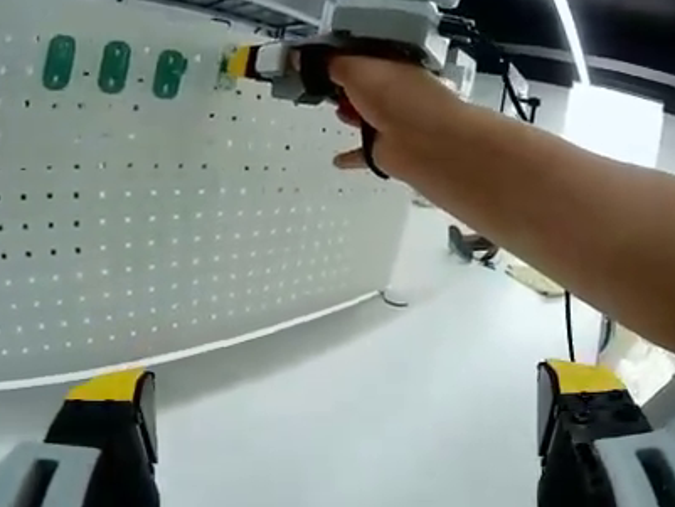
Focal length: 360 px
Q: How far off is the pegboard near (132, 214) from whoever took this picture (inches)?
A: 11.5 in
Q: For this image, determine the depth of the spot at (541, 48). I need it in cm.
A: 397.0 cm
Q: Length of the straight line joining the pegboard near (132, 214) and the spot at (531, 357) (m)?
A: 0.606 m
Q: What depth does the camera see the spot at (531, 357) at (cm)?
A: 52.4 cm
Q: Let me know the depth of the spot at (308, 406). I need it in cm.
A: 37.3 cm
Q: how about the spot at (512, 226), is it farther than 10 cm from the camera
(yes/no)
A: yes
